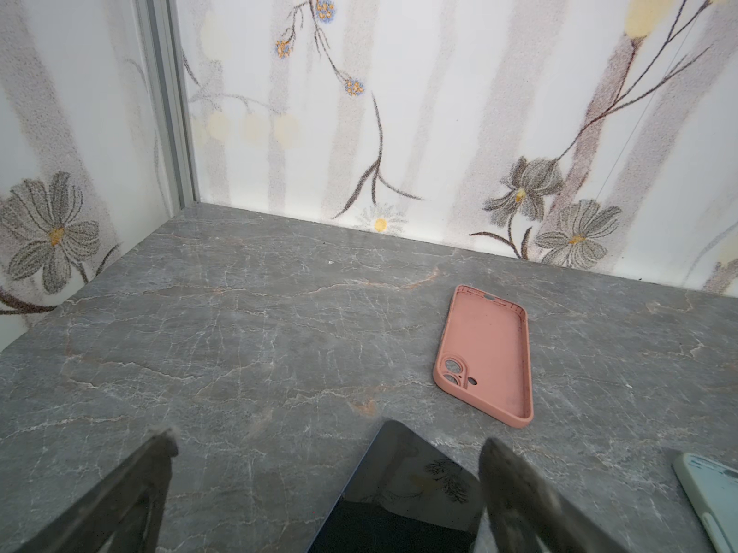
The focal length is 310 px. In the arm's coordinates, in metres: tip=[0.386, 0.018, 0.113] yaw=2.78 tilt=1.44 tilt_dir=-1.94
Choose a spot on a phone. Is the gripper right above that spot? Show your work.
Phone: at (410, 502)
Spot straight below the gripper: below the image
Offset right in the image ≈ 0.063 m
Offset up in the image ≈ 0.029 m
Image right, in the arm's axes = (cos(yaw), sin(yaw)) = (cos(2.78), sin(2.78)) = (-0.935, 0.354)
Image up, in the arm's axes = (-sin(yaw), cos(yaw)) = (-0.354, -0.935)
Move = offset right × image right + offset up × image up = 0.063 × (-0.935, 0.354) + 0.029 × (-0.354, -0.935) = (-0.069, -0.005) m
New position = tip + move = (0.386, 0.018) + (-0.069, -0.005) = (0.317, 0.013) m
Length of the move = √((-0.069)² + (-0.005)²) = 0.069 m
Lined up (within 0.02 m)? 0.069 ≥ 0.02, so no
